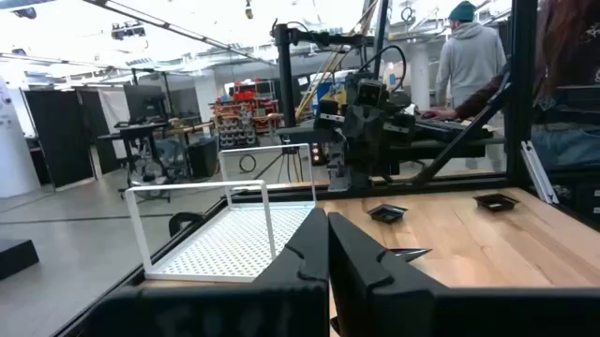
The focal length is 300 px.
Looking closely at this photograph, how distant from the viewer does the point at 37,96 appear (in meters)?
3.343

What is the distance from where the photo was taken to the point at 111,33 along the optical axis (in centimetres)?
382.3

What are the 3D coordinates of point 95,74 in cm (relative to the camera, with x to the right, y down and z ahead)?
(-280.3, -131.2, 406.1)

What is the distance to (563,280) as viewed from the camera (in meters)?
0.321

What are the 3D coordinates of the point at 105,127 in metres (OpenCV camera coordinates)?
(-2.543, -0.563, 3.885)

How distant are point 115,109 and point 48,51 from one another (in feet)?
3.328

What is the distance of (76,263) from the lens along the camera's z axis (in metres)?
2.276

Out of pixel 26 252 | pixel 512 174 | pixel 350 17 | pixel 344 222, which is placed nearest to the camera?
pixel 344 222

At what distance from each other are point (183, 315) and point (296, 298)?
0.046 ft

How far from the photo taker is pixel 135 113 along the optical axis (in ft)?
11.219

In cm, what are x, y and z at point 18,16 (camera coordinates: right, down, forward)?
(-307.6, -167.9, 326.6)

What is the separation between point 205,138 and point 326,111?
3.366 meters

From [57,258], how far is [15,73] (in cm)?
286.3

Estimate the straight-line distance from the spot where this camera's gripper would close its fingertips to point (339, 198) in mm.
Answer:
507

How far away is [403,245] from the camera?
1.399 feet

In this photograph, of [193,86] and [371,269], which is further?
[193,86]

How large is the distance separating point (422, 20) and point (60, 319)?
156.36 inches

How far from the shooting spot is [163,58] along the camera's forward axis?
4.009 meters

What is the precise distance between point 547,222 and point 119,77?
4873 millimetres

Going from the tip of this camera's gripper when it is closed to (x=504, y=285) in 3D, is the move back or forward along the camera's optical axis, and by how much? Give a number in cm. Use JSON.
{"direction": "forward", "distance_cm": 21.6}

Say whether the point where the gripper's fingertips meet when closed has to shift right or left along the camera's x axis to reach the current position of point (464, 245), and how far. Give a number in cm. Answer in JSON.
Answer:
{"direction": "right", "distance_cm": 20.8}

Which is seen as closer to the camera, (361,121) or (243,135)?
(361,121)

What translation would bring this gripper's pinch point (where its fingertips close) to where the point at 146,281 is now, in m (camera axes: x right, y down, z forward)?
(-0.235, 0.140, 0.325)

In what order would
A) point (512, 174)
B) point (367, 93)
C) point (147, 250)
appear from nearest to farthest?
point (147, 250) < point (367, 93) < point (512, 174)

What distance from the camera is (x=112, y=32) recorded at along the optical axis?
3.801m

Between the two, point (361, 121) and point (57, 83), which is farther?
point (57, 83)

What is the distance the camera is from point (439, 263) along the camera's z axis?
1.238ft
